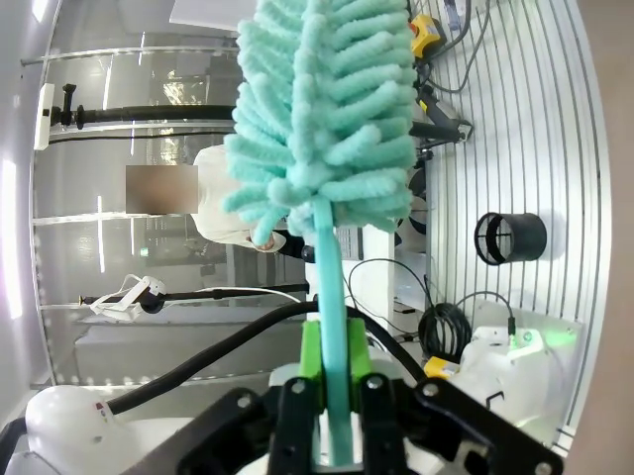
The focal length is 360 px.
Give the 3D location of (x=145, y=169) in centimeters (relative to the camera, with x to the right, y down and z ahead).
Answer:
(-71.1, -31.0, 133.0)

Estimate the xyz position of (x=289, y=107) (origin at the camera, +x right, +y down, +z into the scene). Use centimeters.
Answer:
(-1.1, -5.3, 13.1)

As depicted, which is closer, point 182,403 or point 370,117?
point 370,117

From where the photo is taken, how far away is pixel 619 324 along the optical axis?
26.6 cm

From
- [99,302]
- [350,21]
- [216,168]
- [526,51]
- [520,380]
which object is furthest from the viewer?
[216,168]

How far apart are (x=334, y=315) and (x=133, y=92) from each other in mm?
2660

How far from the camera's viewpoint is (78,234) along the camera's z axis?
81.21 inches

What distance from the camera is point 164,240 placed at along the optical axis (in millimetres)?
2340

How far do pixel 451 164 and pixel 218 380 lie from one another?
7.788ft

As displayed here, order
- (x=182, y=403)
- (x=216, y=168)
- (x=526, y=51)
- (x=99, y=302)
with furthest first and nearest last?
(x=182, y=403), (x=216, y=168), (x=99, y=302), (x=526, y=51)

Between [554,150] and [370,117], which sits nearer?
[370,117]

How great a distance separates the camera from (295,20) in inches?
5.17

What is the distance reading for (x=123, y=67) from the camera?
208.8 centimetres

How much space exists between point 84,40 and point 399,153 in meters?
2.888

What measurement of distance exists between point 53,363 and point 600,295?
300.4cm

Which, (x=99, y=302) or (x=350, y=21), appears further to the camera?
(x=99, y=302)

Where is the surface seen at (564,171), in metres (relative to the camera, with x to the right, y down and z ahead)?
(0.381, -0.113, 0.451)

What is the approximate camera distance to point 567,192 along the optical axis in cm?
45.1

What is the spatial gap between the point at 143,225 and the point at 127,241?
16.4cm

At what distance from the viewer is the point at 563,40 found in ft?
1.318

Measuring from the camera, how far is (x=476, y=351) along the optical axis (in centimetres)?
54.5

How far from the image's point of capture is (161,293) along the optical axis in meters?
1.119

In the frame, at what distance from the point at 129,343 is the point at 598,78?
2795 millimetres
